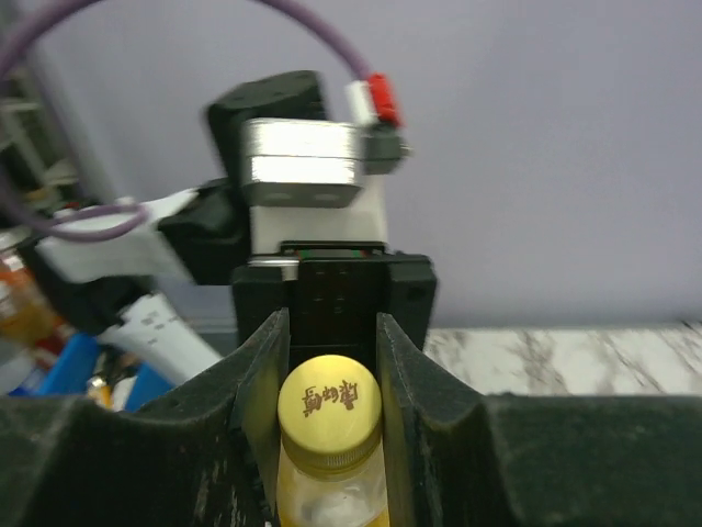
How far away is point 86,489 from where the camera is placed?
3.0 cm

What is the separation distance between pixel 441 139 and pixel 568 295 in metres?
0.40

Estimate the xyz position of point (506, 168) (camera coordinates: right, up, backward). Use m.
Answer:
(0.219, 0.141, -0.618)

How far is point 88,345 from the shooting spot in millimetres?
707

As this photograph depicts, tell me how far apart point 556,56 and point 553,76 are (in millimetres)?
23

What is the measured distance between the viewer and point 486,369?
2.394 feet

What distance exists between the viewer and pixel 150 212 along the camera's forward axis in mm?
339

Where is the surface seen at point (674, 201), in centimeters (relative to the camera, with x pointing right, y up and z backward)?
(48.7, 9.9, -64.6)

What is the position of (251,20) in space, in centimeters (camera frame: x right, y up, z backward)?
(-12.3, 29.5, -51.1)

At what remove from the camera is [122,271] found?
0.39 metres

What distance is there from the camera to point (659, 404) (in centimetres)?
3.5

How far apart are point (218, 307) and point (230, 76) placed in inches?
17.74

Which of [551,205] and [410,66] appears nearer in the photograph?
[410,66]

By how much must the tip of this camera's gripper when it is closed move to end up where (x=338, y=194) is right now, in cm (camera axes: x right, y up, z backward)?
(0.0, 4.5, -0.2)

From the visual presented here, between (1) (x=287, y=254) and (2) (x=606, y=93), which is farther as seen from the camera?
(2) (x=606, y=93)

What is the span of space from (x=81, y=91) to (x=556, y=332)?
84.1 centimetres

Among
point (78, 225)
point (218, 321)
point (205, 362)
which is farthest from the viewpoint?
point (218, 321)

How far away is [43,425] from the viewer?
1.30 inches

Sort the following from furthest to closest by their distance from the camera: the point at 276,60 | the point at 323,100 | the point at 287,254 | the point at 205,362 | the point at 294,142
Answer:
the point at 276,60
the point at 205,362
the point at 323,100
the point at 287,254
the point at 294,142

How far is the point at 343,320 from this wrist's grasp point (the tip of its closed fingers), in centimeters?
4.0

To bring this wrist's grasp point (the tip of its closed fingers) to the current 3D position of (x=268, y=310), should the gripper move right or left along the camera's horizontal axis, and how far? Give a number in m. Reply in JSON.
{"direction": "left", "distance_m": 0.029}

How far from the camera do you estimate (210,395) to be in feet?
0.26

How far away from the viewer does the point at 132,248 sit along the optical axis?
13.95 inches

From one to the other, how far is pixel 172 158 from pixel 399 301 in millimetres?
568

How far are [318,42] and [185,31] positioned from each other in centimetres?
16.4

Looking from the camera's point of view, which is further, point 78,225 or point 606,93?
point 606,93

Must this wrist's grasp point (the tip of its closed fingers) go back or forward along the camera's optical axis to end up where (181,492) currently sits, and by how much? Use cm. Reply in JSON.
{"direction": "back", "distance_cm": 10.6}
